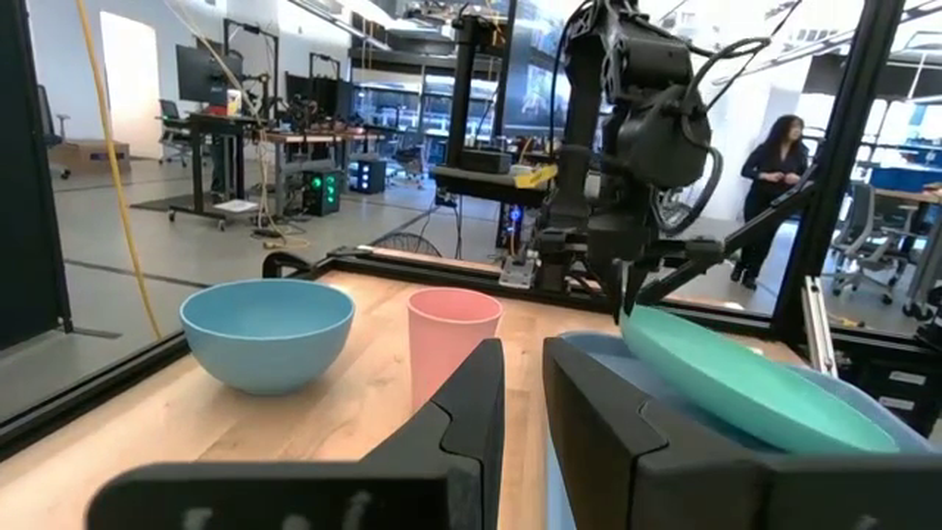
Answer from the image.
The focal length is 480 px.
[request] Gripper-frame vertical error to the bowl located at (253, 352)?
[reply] down 14.1 cm
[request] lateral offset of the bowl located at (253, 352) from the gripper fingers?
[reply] left 19.3 cm
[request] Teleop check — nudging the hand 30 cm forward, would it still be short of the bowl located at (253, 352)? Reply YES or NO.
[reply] NO
